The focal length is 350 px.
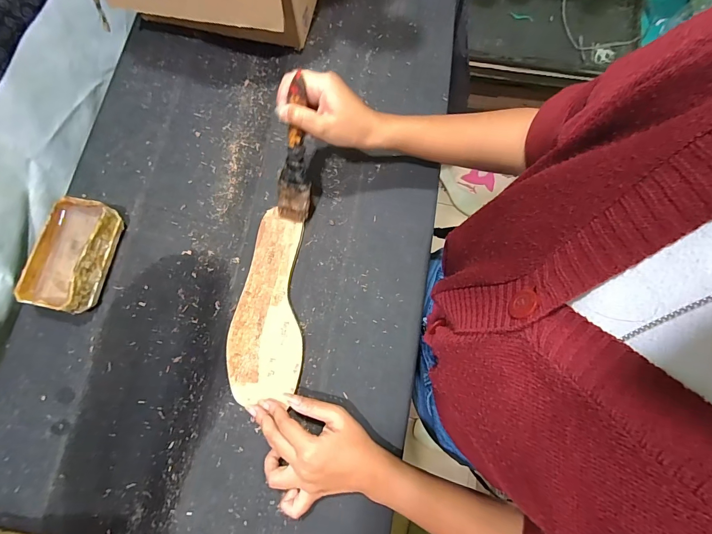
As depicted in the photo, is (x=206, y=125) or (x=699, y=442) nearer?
(x=699, y=442)

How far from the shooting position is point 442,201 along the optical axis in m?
1.349

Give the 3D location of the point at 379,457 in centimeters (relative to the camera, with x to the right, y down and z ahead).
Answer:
(2.3, 18.8, 34.6)

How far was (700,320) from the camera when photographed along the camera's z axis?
0.162m

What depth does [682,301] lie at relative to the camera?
0.552ft

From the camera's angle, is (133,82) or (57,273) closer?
(57,273)

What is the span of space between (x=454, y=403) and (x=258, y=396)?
21.4cm

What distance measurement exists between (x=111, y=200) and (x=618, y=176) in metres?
0.519

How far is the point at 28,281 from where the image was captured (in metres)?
0.393

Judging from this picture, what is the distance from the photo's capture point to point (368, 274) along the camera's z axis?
0.424 meters

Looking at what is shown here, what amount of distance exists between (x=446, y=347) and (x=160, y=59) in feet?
1.778

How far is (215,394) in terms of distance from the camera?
1.297ft

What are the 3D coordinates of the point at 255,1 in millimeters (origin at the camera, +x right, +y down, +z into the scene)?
(-116, -307, 405)

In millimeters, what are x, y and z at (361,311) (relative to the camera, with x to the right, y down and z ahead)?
(6, 53, 414)

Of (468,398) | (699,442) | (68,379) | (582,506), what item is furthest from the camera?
(68,379)

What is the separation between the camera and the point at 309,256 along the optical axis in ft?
1.413

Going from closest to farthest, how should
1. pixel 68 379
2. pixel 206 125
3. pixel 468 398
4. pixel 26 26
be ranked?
1. pixel 468 398
2. pixel 68 379
3. pixel 206 125
4. pixel 26 26

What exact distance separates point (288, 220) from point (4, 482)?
0.407 m

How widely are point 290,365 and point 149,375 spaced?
185mm

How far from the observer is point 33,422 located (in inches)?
15.12

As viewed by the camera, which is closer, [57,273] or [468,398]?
[468,398]

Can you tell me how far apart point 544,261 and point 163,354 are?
43.3 centimetres

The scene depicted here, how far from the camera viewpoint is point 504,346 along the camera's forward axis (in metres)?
0.234
